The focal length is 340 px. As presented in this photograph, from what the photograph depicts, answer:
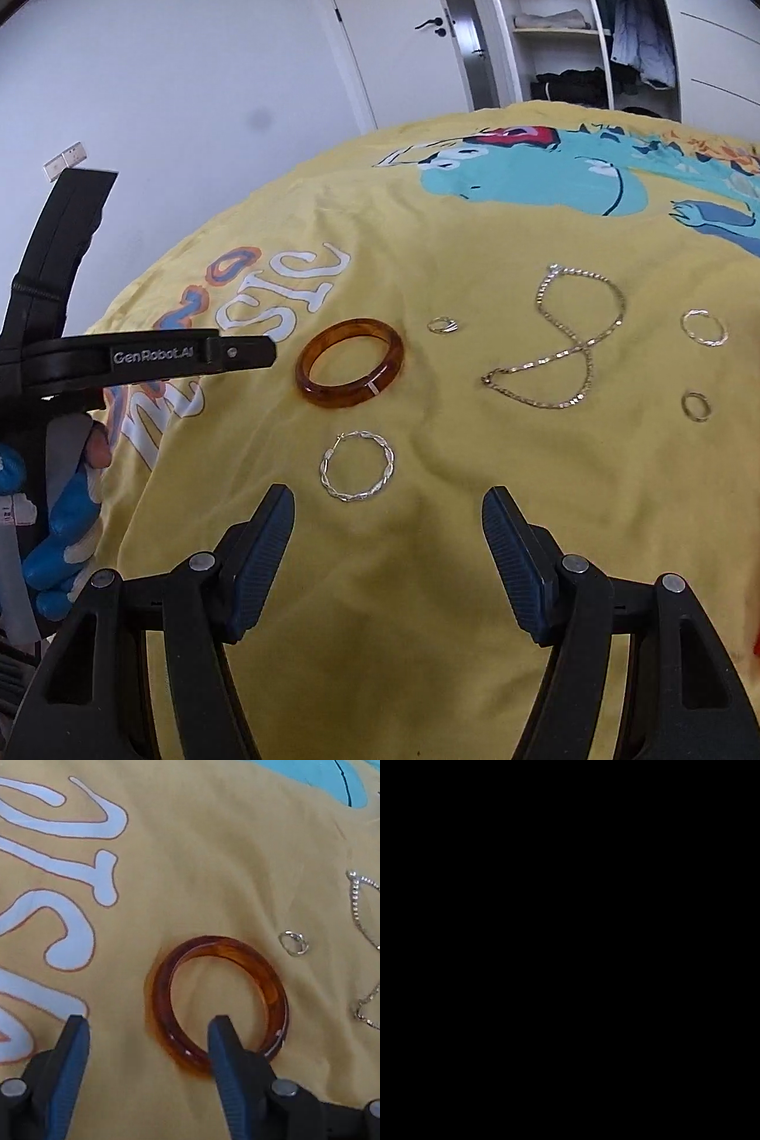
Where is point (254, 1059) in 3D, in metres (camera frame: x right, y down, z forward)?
(0.019, 0.031, 0.094)

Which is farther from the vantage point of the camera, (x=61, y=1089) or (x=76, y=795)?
(x=76, y=795)

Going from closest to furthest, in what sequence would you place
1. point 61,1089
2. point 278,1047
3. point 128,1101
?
1. point 61,1089
2. point 128,1101
3. point 278,1047

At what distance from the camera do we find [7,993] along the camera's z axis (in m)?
0.13

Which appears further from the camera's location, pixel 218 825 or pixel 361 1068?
pixel 218 825

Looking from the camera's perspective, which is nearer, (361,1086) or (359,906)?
(361,1086)

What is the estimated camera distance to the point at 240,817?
0.814 ft

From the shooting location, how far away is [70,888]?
0.565 ft

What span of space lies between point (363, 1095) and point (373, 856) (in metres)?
0.23

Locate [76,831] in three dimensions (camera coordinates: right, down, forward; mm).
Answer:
(-69, -73, 192)

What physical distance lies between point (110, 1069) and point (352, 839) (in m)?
0.29

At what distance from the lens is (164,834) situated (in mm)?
214

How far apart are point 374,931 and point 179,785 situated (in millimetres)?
192

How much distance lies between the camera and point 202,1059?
14.7cm

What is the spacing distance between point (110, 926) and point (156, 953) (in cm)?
2.8

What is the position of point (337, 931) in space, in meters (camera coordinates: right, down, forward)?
(0.105, -0.012, 0.224)

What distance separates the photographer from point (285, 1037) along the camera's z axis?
0.558 ft

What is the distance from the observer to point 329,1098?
0.16m

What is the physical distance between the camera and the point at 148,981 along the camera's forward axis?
16.2 cm

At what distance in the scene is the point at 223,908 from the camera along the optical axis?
7.88 inches

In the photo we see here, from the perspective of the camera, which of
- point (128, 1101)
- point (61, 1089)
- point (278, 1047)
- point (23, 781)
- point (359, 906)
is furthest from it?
point (359, 906)

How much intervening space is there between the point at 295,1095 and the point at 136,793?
22.1 cm

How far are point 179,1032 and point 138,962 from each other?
0.133 ft
